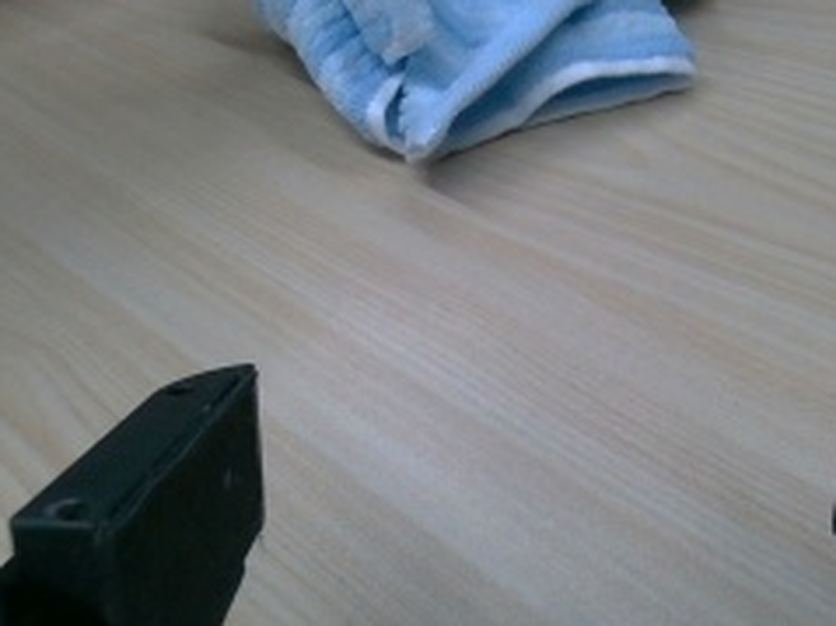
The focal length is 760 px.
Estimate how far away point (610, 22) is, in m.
0.236
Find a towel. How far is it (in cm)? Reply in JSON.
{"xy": [466, 33], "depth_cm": 23.1}
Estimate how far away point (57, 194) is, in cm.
24.3
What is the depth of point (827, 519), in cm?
14.8
